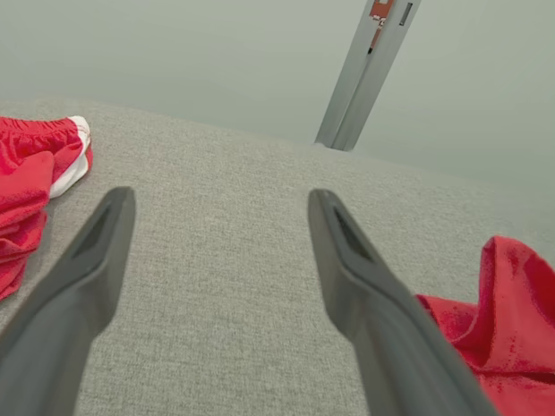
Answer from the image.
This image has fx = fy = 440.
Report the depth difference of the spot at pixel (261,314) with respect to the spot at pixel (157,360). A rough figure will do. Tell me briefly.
42 mm more distance.
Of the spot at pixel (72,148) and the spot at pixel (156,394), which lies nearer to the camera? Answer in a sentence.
That would be the spot at pixel (156,394).
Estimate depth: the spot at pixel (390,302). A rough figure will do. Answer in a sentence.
It's about 79 mm away.
